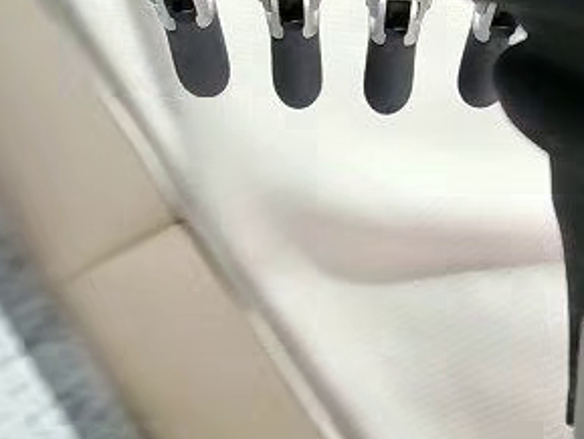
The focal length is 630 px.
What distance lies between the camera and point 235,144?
32.4 cm

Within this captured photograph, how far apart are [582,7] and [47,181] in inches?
15.34

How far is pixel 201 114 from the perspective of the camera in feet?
1.117

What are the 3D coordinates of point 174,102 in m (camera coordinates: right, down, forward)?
(-0.065, -0.066, 0.361)

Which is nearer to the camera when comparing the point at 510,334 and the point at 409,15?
the point at 409,15

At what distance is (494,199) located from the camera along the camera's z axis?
26.5 cm

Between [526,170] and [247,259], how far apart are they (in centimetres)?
16.2

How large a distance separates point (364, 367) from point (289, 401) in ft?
0.228

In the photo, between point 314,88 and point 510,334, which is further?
point 510,334

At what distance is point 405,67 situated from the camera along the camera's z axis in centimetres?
16.5

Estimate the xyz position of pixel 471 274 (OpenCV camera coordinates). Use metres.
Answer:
(0.081, 0.024, 0.277)

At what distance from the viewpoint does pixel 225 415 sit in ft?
1.209

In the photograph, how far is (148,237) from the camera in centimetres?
39.0

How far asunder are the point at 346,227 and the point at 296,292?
0.187 ft

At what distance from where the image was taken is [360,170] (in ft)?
0.934

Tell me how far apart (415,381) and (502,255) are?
0.078 m

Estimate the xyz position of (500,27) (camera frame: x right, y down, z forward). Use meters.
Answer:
(0.043, -0.040, 0.129)

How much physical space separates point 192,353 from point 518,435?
0.190 metres

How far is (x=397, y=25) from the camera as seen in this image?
152mm

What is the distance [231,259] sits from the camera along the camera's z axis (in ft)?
1.218

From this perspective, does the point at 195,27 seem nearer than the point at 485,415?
Yes
